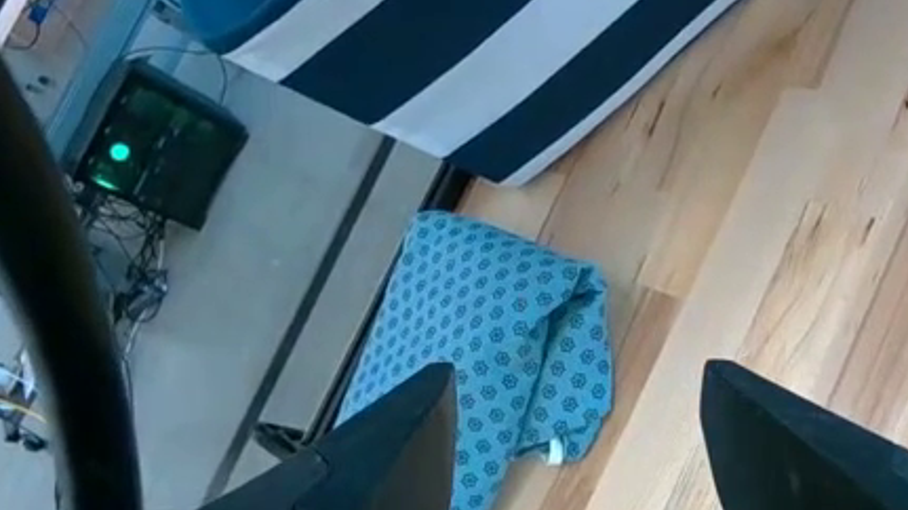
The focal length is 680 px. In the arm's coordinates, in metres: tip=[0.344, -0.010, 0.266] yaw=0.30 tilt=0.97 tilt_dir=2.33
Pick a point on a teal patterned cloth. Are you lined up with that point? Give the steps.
Teal patterned cloth: pixel (498, 374)
Going straight down, the gripper lands at: (586, 393)
Gap right in the image ≈ -0.176 m
Gap up in the image ≈ 0.104 m
Image right, in the arm's axes = (cos(yaw), sin(yaw)) = (cos(0.30), sin(0.30)) = (0.955, 0.296)
Image up, in the arm's axes = (-sin(yaw), cos(yaw)) = (-0.296, 0.955)
Move = gap right * image right + gap up * image up = -0.176 * (0.955, 0.296) + 0.104 * (-0.296, 0.955) = (-0.199, 0.047) m
New position = tip + move = (0.344, -0.010) + (-0.199, 0.047) = (0.145, 0.037) m
Length of the move = sqrt((-0.199)^2 + 0.047^2) = 0.204 m
Lined up (within 0.02 m)? 0.204 >= 0.02, so no
